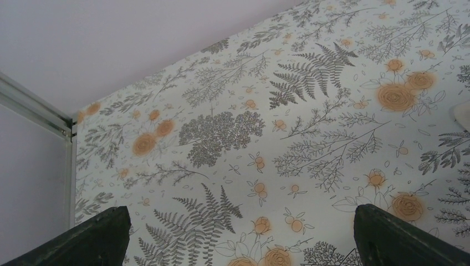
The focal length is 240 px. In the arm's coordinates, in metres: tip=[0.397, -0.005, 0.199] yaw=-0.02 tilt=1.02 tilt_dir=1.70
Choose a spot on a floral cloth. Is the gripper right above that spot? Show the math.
Floral cloth: pixel (292, 127)
Where the gripper would land: (283, 259)
Gap right in the image ≈ 0.029 m
Gap up in the image ≈ 0.159 m
Image right, in the arm's axes = (cos(yaw), sin(yaw)) = (cos(-0.02), sin(-0.02)) = (1.000, -0.020)
Image up, in the arm's axes = (-sin(yaw), cos(yaw)) = (0.020, 1.000)
Move = gap right · image right + gap up · image up = 0.029 · (1.000, -0.020) + 0.159 · (0.020, 1.000) = (0.032, 0.158) m
Goal = tip + move = (0.397, -0.005) + (0.032, 0.158) = (0.429, 0.153) m
Length of the move = √(0.032² + 0.158²) = 0.161 m
Lined up (within 0.02 m)? 0.161 ≥ 0.02, so no
